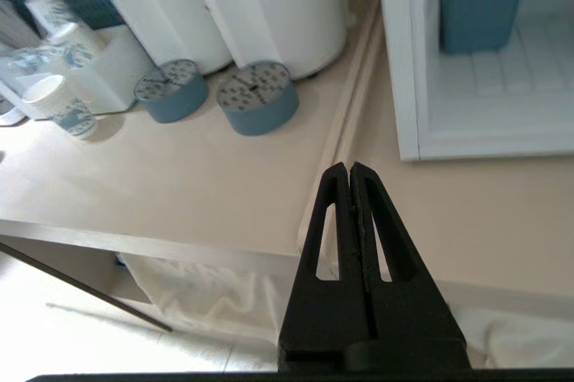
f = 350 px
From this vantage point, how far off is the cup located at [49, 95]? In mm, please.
Roughly 592 mm

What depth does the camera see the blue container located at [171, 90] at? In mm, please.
Roughly 591 mm

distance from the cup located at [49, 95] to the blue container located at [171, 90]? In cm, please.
Roughly 21.0 cm

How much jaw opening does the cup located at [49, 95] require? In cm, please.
Roughly 6.4 cm

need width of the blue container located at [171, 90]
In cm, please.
Roughly 11.1 cm

